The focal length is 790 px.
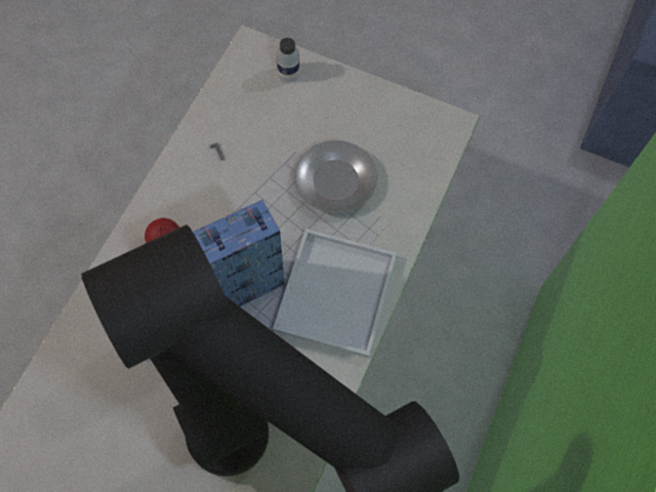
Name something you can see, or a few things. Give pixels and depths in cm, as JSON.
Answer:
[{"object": "plate", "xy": [336, 177], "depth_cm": 147.7}, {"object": "box", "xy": [244, 253], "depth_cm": 118.9}, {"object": "tray", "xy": [335, 293], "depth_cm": 138.4}, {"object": "bottle", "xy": [288, 61], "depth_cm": 150.6}]

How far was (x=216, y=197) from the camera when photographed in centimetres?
146.0

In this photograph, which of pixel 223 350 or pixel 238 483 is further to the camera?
pixel 238 483

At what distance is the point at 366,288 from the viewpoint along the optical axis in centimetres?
138.9

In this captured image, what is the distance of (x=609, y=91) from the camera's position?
2092 mm

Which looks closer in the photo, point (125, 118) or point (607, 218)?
point (607, 218)

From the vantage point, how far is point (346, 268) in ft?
4.60

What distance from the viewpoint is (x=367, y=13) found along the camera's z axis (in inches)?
95.56

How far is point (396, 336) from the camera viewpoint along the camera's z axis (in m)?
2.01

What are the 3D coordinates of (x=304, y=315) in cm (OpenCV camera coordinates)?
(-4.1, 12.1, 136.6)

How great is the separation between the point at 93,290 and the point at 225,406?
14.28 inches

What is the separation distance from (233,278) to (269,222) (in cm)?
12.5

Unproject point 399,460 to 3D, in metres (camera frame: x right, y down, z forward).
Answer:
(0.075, 0.225, 0.829)

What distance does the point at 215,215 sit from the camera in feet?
4.74

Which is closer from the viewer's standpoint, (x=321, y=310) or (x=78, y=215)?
(x=321, y=310)

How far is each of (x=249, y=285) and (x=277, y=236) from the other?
14.7cm

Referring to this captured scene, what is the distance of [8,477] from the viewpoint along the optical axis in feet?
4.10

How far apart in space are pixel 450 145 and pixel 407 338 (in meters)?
0.65
